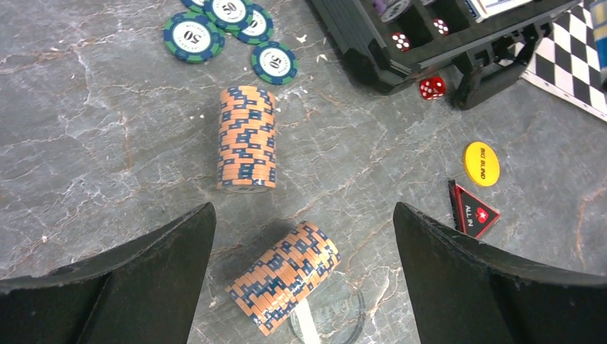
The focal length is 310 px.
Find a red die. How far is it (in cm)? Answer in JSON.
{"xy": [433, 89], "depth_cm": 30.9}
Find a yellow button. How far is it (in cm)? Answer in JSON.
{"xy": [481, 163], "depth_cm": 32.1}
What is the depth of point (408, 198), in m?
0.281
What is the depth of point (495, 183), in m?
0.327
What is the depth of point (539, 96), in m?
0.391
